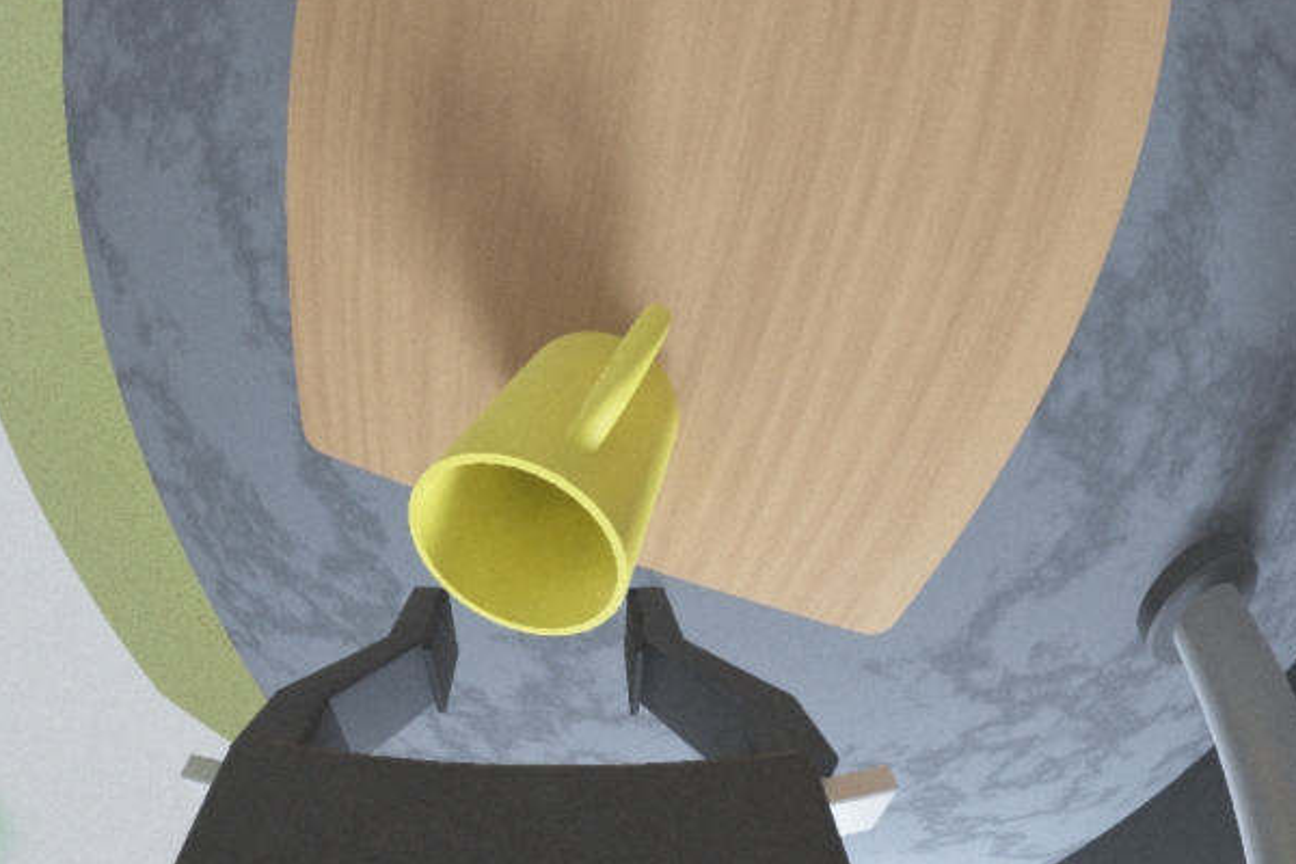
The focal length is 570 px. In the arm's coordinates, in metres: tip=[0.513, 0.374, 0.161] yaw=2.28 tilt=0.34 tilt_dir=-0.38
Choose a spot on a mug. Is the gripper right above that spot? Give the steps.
Mug: pixel (525, 519)
Going straight down, the gripper lands at: (646, 389)
Gap right in the image ≈ -0.040 m
Gap up in the image ≈ -0.043 m
Image right, in the arm's axes = (cos(yaw), sin(yaw)) = (cos(2.28), sin(2.28)) = (-0.651, 0.759)
Image up, in the arm's axes = (-sin(yaw), cos(yaw)) = (-0.759, -0.651)
Move = gap right * image right + gap up * image up = -0.040 * (-0.651, 0.759) + (-0.043) * (-0.759, -0.651) = (0.059, -0.002) m
Target = tip + move = (0.513, 0.374) + (0.059, -0.002) = (0.572, 0.372) m
Distance to move = sqrt(0.059^2 + (-0.002)^2) = 0.059 m
Lined up (within 0.02 m)? 0.059 >= 0.02, so no
